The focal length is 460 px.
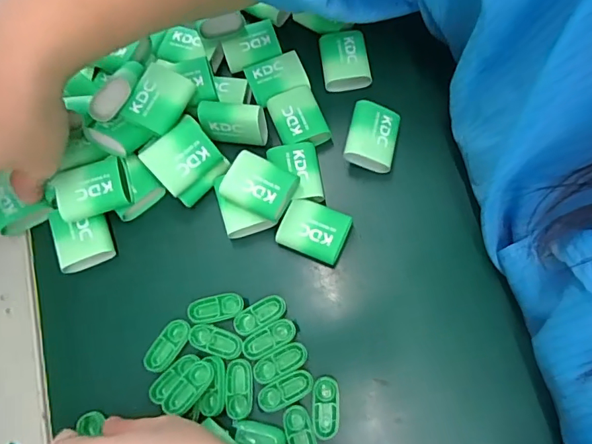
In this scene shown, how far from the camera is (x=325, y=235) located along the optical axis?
29.9 centimetres

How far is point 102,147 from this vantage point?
33.1 cm

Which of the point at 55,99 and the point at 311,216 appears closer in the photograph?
the point at 55,99

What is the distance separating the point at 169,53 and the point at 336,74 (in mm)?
126

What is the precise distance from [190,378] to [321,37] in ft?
0.835

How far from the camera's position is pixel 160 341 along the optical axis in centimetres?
29.8

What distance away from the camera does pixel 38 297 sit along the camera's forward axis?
1.072ft

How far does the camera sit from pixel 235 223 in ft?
1.010

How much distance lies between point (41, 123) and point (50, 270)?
0.369 ft

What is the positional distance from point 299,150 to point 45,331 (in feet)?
0.673

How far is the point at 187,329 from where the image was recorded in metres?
0.298

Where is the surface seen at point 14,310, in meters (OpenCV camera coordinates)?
(-0.182, 0.058, 0.324)

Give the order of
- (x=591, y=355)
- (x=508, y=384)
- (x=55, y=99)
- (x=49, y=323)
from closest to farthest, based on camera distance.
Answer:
(x=591, y=355) → (x=55, y=99) → (x=508, y=384) → (x=49, y=323)

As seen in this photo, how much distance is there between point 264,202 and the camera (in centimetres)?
29.4

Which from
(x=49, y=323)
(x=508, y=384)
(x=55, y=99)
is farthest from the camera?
(x=49, y=323)

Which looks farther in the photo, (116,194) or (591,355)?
(116,194)

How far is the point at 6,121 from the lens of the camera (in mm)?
254

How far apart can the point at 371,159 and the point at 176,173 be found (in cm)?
12.8

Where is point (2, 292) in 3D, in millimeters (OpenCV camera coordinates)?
(-191, 47, 325)

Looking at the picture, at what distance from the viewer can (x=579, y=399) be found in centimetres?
21.5

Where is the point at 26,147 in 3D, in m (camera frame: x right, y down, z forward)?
(-0.144, -0.041, 0.267)

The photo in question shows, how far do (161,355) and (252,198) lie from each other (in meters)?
0.112

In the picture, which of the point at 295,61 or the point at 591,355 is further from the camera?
the point at 295,61
